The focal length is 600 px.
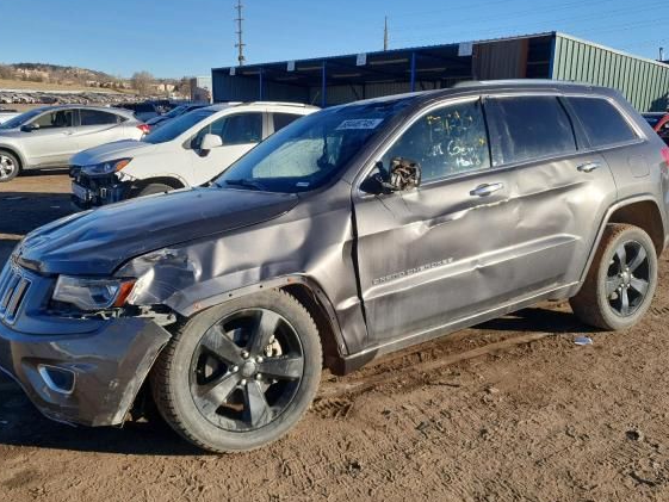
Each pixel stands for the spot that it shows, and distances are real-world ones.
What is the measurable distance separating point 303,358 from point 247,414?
0.39m

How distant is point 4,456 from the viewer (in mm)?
3038

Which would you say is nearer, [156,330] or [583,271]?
[156,330]

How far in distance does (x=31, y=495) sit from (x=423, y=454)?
1838mm

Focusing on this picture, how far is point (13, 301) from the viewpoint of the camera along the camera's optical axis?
9.85 ft

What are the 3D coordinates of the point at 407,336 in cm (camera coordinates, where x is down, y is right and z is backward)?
(50, 42, -344)

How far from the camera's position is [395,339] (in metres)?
3.39

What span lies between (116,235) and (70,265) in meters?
0.26

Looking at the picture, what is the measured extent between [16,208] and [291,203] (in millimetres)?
9327

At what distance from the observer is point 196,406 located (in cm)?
285

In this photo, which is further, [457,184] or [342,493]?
[457,184]

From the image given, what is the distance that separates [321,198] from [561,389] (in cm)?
190

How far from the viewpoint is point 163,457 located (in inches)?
119

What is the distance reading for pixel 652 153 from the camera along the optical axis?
4.64 meters

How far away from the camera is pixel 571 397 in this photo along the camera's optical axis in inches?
139

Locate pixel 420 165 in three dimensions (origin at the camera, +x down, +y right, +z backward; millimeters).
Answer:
(-514, 515, -3556)

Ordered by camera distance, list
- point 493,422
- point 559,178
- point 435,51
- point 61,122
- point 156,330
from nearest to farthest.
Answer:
point 156,330 < point 493,422 < point 559,178 < point 61,122 < point 435,51

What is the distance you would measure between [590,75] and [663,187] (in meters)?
16.8

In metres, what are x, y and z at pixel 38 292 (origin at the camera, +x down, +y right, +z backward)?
(0.20, -1.41, -2.88)

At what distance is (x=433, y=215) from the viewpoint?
3.44 metres

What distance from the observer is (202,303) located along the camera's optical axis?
2753 mm

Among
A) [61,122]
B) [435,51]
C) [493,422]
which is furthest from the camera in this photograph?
[435,51]

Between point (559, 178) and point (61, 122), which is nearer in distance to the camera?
point (559, 178)
